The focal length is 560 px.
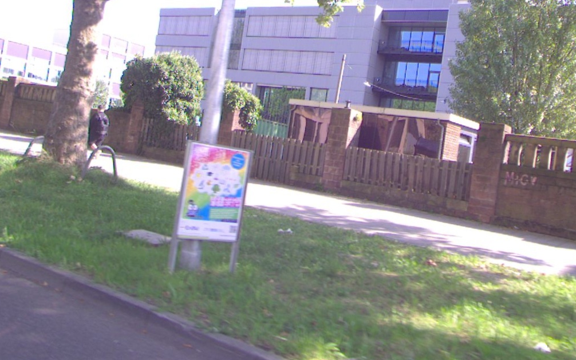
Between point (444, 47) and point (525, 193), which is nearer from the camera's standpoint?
point (525, 193)

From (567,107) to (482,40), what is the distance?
5192 millimetres

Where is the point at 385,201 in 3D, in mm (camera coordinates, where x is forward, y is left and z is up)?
(16232, -2852, -591)

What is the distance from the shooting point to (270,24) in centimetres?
6314

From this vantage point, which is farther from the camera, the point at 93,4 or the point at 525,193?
the point at 525,193

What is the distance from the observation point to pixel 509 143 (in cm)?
1478

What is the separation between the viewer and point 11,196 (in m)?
8.60

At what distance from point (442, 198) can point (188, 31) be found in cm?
6083

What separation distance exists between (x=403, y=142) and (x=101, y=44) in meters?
9.58

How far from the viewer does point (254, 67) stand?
211ft

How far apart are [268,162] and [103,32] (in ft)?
28.3

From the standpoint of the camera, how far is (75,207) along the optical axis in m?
8.36

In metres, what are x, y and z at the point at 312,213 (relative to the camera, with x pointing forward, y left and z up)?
(12.04, -0.54, -0.67)

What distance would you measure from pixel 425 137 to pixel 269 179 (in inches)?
209

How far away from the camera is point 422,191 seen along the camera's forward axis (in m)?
15.7

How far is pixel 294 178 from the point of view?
18.2 metres

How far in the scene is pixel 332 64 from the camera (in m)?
58.2

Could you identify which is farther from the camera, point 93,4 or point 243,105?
point 243,105

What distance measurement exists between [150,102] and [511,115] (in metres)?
15.7

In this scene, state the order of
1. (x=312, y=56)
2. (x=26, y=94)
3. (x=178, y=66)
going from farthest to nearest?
(x=312, y=56) → (x=26, y=94) → (x=178, y=66)

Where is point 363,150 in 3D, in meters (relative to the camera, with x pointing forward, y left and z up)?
(16.71, -2.29, 0.83)

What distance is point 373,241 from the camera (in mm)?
9105

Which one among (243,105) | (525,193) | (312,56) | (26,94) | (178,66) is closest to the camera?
(525,193)
